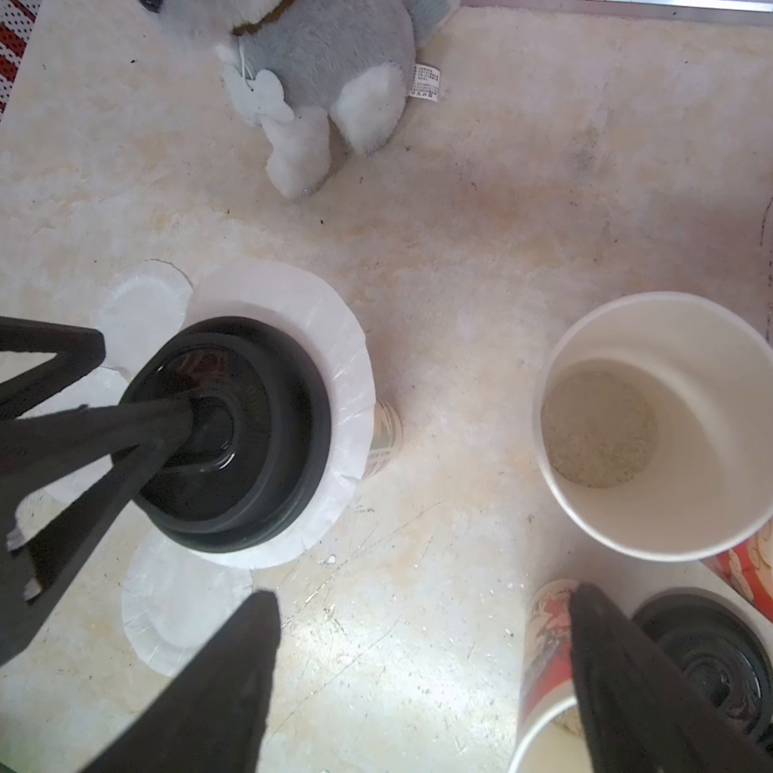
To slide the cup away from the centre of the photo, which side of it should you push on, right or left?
left
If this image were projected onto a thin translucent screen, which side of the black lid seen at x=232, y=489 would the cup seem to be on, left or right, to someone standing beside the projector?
right
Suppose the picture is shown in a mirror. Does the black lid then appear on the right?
yes
